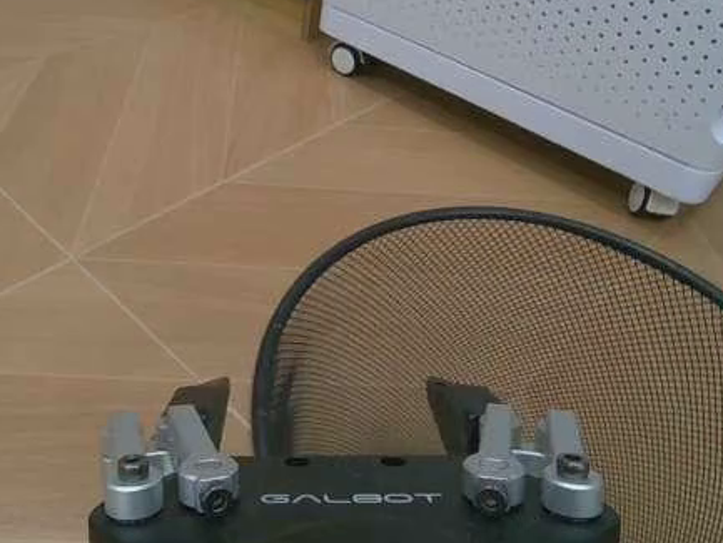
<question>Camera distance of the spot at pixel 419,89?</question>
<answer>That's 99.3 centimetres.</answer>
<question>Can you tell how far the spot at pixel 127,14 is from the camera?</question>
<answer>About 106.4 centimetres from the camera.</answer>
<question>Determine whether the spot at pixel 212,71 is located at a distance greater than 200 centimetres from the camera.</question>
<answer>no</answer>
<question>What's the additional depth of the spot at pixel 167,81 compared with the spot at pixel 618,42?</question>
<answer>About 20.7 centimetres.</answer>
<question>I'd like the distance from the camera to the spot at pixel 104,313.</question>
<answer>It's 59.9 centimetres away.</answer>
